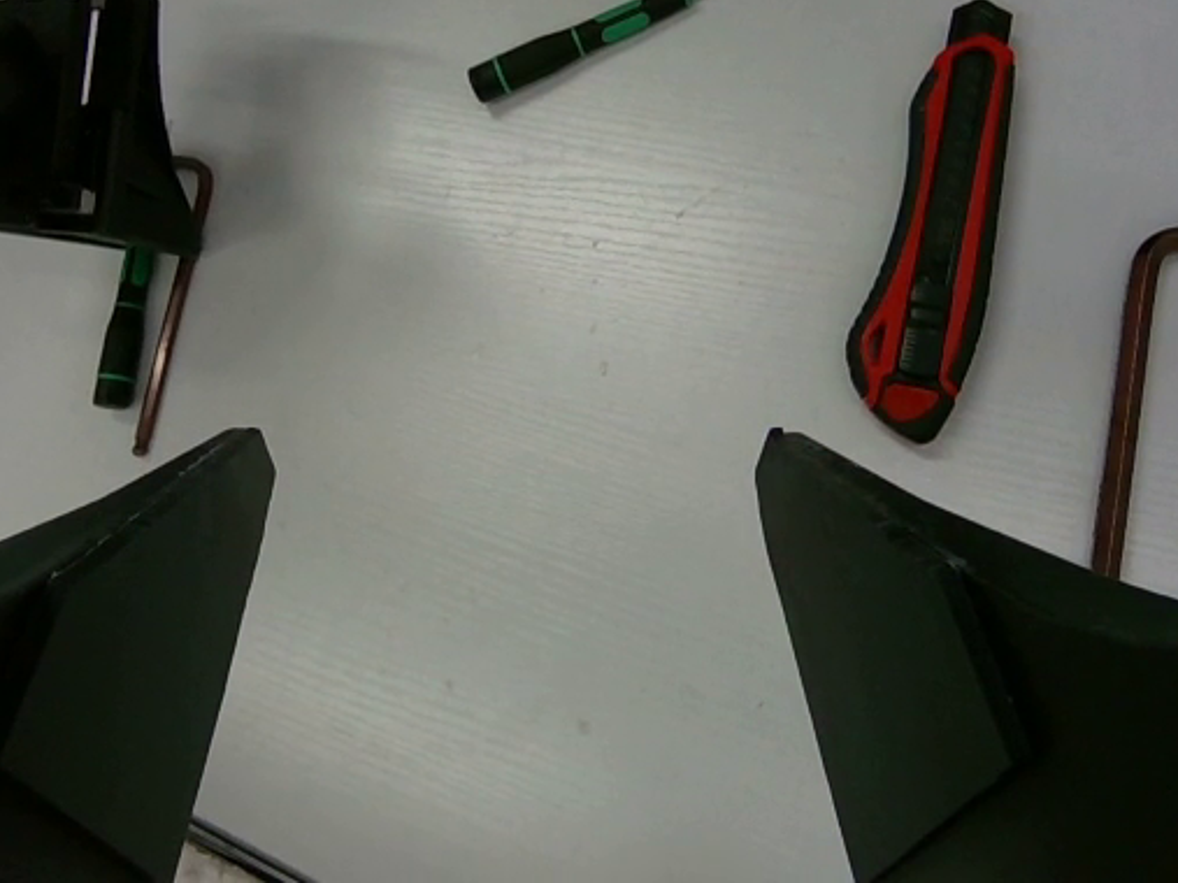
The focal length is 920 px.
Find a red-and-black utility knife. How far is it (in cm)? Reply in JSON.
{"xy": [911, 347], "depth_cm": 30.3}
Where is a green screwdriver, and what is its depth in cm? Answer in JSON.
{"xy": [554, 52], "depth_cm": 38.1}
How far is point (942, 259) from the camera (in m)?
0.31
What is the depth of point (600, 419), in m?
0.35
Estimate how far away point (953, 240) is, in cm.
30.8
